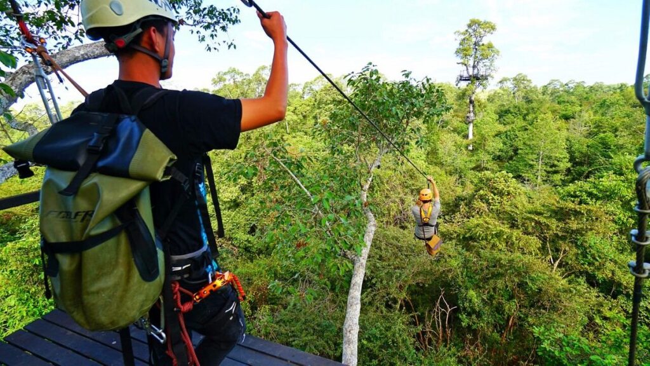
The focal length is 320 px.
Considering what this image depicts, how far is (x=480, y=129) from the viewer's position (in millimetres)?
25000

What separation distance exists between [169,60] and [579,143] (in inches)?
961

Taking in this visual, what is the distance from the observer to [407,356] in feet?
21.1

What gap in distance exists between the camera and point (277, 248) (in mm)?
4348

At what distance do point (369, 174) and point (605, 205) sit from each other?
34.0 feet

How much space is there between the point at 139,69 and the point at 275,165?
10.5 feet

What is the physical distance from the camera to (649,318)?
871 centimetres

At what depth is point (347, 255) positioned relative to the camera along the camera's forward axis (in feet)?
19.7

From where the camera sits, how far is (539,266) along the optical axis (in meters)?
8.25

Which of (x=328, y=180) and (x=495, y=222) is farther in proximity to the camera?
(x=495, y=222)

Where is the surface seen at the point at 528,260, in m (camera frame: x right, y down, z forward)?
(5.21, 1.99, 8.23)

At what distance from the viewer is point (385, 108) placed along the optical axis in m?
5.25

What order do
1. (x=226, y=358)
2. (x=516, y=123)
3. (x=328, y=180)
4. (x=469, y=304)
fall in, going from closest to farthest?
(x=226, y=358), (x=328, y=180), (x=469, y=304), (x=516, y=123)

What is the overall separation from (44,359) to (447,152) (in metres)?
20.2

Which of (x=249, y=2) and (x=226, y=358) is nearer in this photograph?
(x=249, y=2)

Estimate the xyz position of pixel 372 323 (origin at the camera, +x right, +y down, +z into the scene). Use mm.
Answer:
(1082, 3160, 7246)

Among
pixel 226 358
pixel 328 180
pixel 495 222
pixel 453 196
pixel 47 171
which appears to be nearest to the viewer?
pixel 47 171

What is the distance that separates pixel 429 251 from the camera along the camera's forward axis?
6277 mm

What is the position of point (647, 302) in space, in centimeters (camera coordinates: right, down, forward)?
(882, 325, 877)

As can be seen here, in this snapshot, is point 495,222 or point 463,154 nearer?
point 495,222

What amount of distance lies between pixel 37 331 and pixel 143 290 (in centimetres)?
250

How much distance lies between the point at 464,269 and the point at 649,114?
28.0ft

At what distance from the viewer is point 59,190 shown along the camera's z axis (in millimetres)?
808
